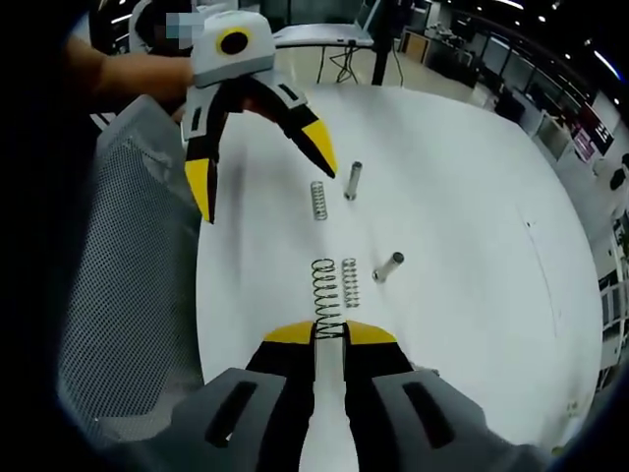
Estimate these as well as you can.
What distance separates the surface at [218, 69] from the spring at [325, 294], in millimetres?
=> Just about 238mm.
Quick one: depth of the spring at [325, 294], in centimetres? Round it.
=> It's 21cm away.
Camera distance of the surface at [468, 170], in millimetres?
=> Roughly 325mm from the viewpoint.
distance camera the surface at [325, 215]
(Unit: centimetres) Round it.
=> It's about 26cm away.
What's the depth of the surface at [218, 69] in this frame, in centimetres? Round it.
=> Roughly 11cm from the viewpoint.
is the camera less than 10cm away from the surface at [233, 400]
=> yes
